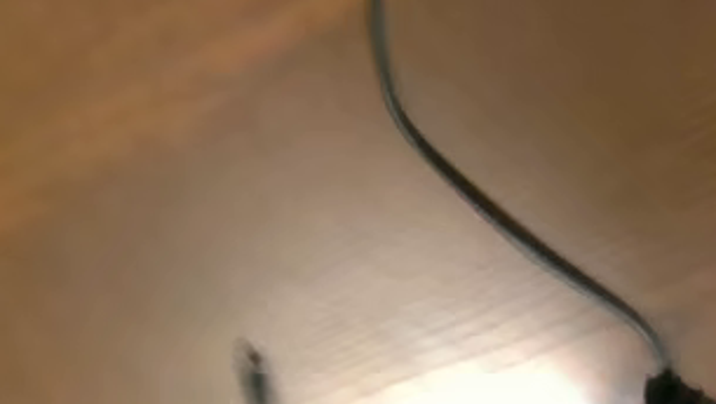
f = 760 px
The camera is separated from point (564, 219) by 34.3 centimeters.
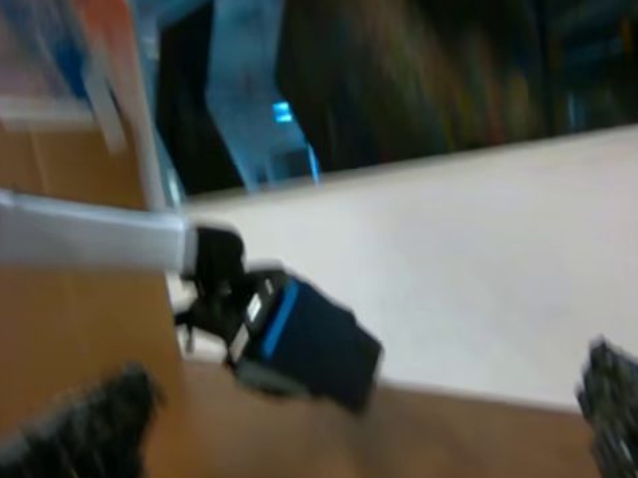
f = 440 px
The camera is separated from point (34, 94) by 95.5 centimeters.
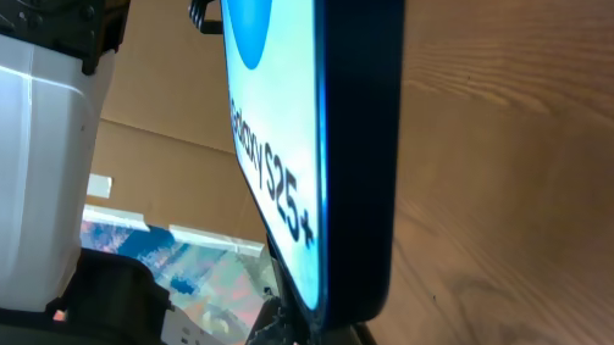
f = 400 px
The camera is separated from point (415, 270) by 55.8 centimeters.
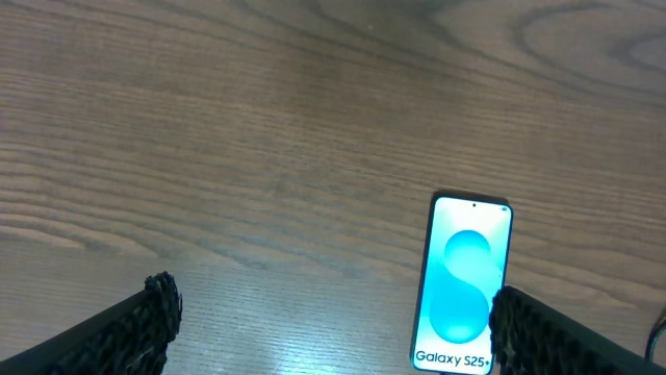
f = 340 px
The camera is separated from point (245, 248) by 29.6 centimeters.
